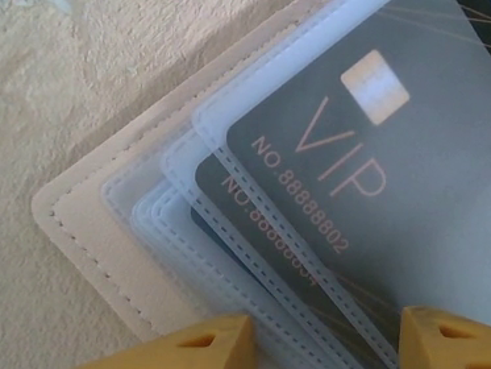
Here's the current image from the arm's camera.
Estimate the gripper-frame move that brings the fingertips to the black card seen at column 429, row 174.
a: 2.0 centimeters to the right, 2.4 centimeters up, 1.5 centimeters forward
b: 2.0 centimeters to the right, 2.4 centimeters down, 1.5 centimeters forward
a
